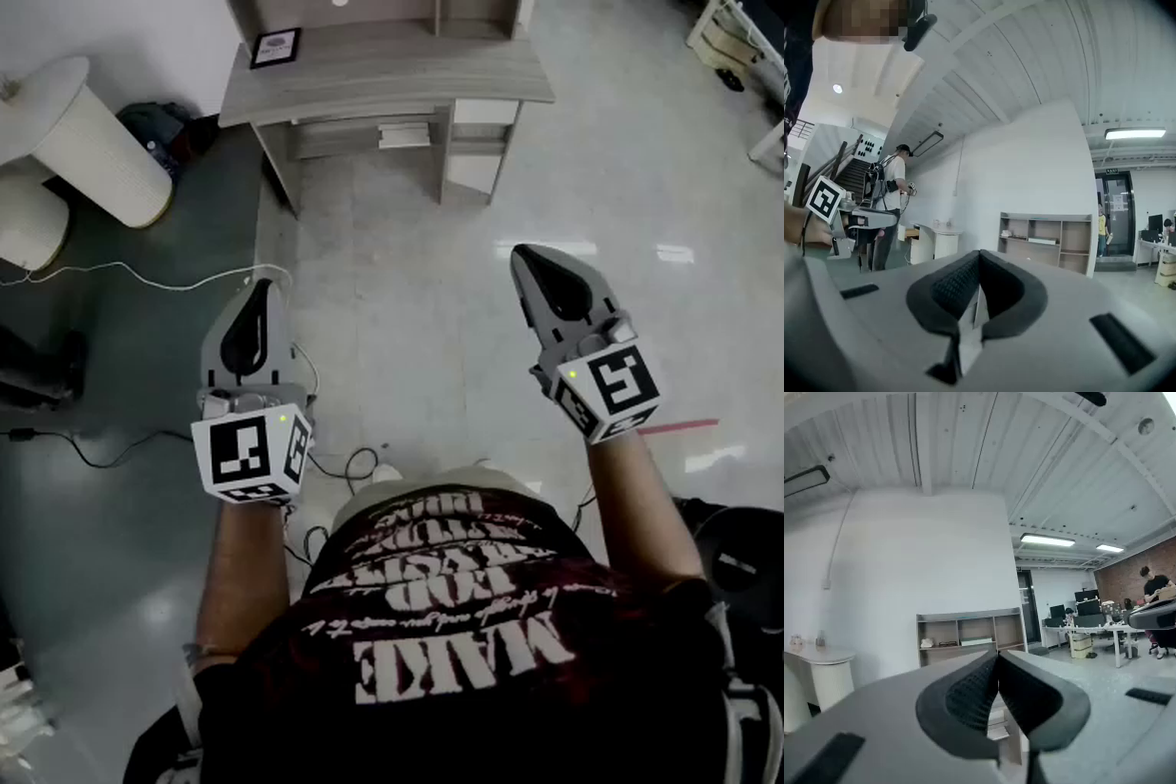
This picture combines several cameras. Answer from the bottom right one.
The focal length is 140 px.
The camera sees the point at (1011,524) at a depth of 2.48 m.
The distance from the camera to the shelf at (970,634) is 1.23 m.
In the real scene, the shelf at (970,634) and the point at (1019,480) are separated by 1.91 m, point to point.
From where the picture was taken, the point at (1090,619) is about 2.32 m away.
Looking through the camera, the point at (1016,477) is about 1.48 m away.
